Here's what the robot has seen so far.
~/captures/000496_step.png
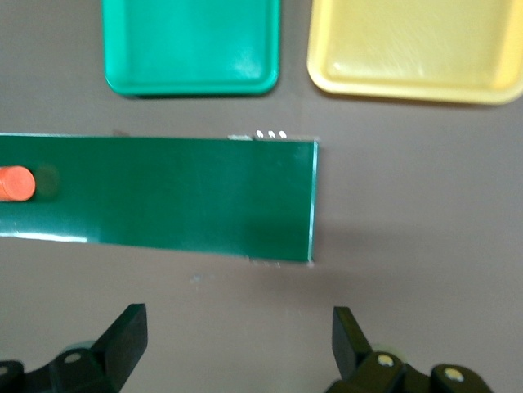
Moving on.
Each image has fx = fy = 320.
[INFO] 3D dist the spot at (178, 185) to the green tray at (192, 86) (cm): 14.3
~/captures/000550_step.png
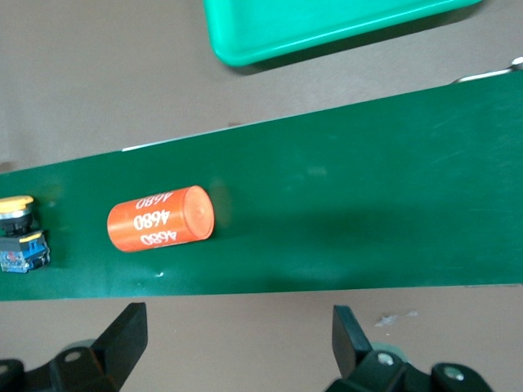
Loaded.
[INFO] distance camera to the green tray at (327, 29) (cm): 28.9
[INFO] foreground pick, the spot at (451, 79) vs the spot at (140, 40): spot at (451, 79)
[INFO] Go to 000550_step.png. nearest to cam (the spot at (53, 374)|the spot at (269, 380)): spot at (53, 374)
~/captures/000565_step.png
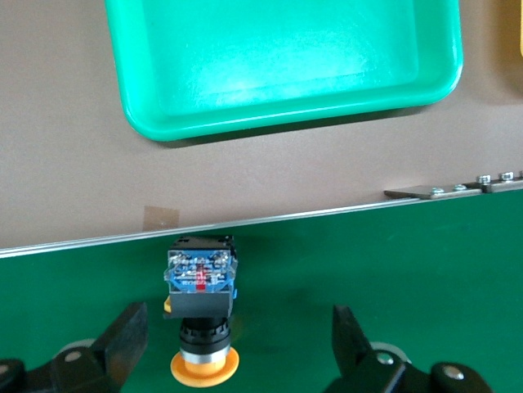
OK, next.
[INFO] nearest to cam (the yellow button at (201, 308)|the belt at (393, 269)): yellow button
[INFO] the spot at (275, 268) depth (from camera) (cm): 19.5
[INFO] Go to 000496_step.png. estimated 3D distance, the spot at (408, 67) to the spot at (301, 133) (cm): 16.3
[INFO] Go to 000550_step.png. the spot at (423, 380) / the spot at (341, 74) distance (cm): 27.1
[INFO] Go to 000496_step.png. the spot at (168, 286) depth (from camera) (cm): 51.3
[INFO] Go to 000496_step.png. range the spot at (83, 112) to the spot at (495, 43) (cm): 58.7
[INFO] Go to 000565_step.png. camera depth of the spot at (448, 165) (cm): 26.1
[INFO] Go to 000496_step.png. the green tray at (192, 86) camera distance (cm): 44.2
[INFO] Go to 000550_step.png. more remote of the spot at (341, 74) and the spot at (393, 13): spot at (341, 74)
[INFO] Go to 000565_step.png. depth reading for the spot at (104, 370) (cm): 11.0
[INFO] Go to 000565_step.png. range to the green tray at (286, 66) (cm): 25.3
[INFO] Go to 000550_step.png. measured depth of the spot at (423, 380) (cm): 10.0
